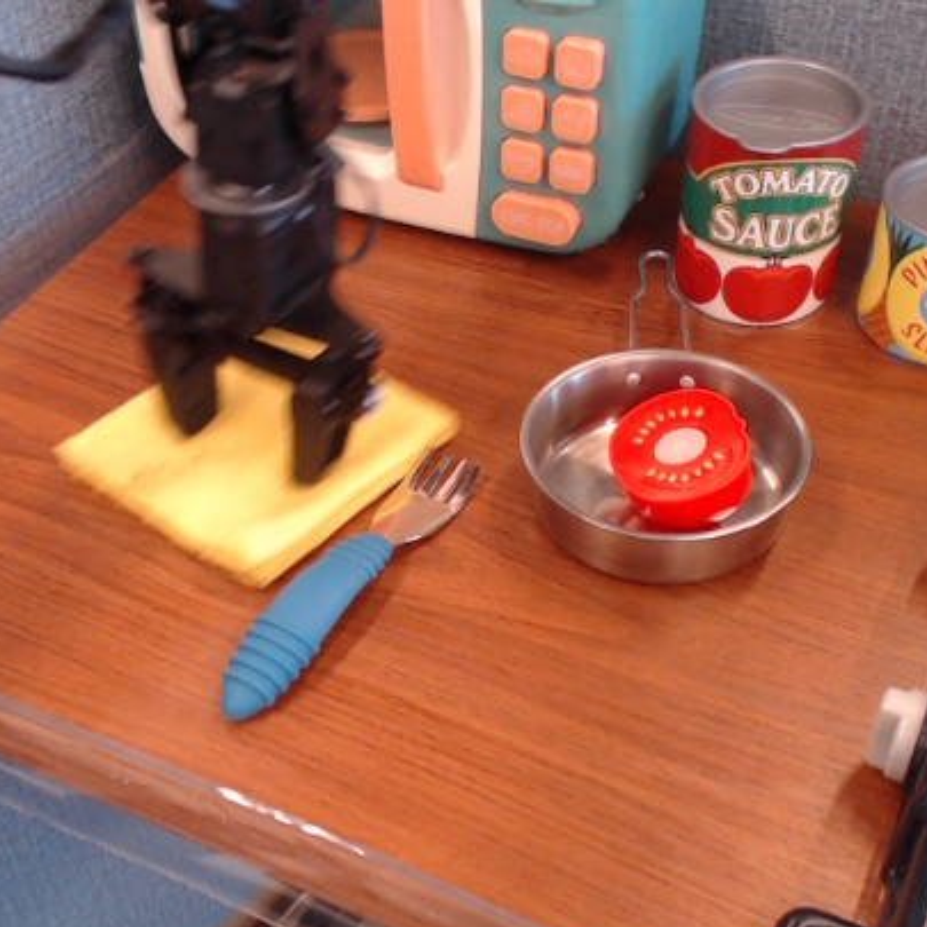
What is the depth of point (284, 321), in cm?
46.7
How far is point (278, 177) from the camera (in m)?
0.433
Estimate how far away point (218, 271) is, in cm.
46.3
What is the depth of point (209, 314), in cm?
49.7
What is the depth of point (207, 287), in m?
0.470
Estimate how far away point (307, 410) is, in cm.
47.6
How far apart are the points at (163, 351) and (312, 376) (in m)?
0.062
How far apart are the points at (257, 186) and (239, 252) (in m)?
0.026
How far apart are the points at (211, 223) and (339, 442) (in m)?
0.097
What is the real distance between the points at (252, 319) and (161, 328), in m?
0.041
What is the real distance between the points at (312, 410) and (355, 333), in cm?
3.1
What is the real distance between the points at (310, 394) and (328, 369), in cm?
1.1
